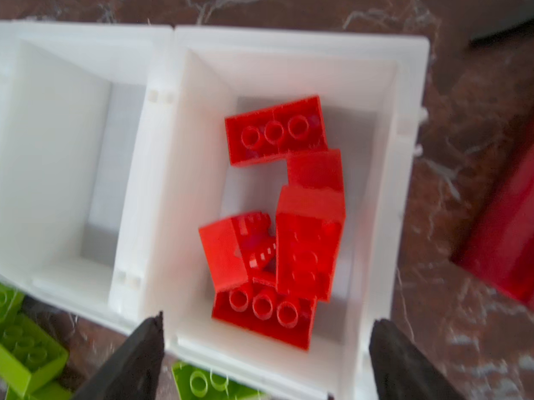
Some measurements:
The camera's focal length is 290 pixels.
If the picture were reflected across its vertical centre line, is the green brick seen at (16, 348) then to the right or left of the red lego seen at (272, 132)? Right.
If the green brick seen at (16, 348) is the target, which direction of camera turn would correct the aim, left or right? Left.
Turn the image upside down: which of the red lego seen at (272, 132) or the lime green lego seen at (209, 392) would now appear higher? The lime green lego.
